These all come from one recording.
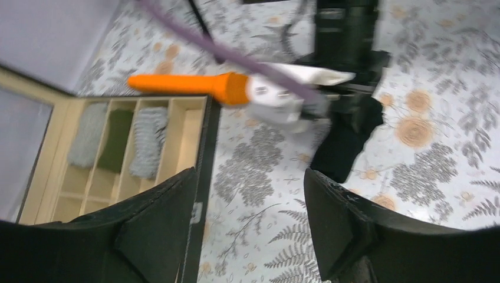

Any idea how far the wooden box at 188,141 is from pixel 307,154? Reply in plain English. The direct distance between the wooden box at 188,141 and pixel 307,154 works out to 188 mm.
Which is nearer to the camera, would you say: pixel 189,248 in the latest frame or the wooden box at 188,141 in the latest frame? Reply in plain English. Comparing pixel 189,248 in the latest frame with the wooden box at 188,141 in the latest frame, the nearer to the camera is pixel 189,248 in the latest frame.
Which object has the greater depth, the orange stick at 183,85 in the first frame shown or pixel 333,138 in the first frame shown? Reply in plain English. In terms of distance to the camera, between the orange stick at 183,85 in the first frame shown and pixel 333,138 in the first frame shown the larger belongs to the orange stick at 183,85 in the first frame shown.
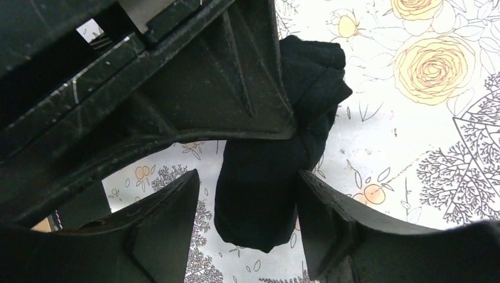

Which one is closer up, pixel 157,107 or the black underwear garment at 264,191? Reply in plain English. Between pixel 157,107 and the black underwear garment at 264,191, the one that comes first in depth is pixel 157,107.
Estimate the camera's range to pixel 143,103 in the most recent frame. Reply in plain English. The distance from the camera to pixel 143,103 in the most recent frame is 65 mm.
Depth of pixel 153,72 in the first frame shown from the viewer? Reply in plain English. The camera is separated from pixel 153,72 in the first frame shown by 470 mm.
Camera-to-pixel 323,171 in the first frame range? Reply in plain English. Along the camera's viewing axis, pixel 323,171 in the first frame is 306 mm out.
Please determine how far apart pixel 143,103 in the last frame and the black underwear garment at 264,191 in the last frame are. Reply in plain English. The direct distance between pixel 143,103 in the last frame and the black underwear garment at 264,191 in the last frame works out to 84 mm.
